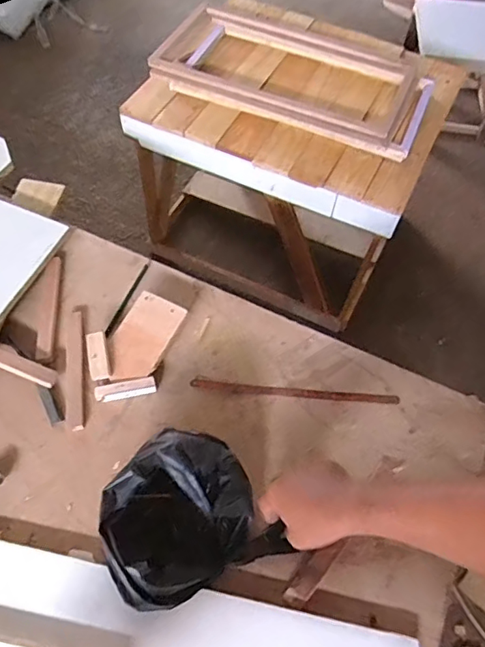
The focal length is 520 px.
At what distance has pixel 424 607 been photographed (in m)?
0.645

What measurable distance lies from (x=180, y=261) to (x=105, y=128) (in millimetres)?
977

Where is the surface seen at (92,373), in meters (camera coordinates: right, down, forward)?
(-0.219, 0.073, 0.766)

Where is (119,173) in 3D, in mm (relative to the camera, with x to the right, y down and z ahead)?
(-499, -607, 2122)

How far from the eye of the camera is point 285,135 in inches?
52.47

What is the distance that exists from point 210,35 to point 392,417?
125.8 centimetres

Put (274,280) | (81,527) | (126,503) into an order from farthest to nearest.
(274,280) → (81,527) → (126,503)

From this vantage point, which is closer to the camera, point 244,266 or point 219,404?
point 219,404

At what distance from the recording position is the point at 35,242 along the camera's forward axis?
0.869 metres

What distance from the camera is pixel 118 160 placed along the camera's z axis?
2.212 m

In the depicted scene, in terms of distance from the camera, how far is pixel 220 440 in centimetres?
71.7

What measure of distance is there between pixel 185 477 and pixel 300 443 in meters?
0.221

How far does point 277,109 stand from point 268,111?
0.079 ft

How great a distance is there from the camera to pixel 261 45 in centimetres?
152.2

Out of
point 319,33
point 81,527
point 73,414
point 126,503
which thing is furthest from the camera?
point 319,33

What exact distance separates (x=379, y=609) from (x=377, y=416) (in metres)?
0.253

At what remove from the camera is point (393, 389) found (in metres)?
0.804

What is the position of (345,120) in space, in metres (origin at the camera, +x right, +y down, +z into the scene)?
(0.256, -0.505, 1.304)

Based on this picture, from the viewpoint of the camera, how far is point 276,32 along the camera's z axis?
154.9 centimetres

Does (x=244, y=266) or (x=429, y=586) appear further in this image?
(x=244, y=266)

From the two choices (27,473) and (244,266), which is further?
(244,266)

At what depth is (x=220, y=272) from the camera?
1.793 metres

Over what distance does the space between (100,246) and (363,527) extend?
646 millimetres
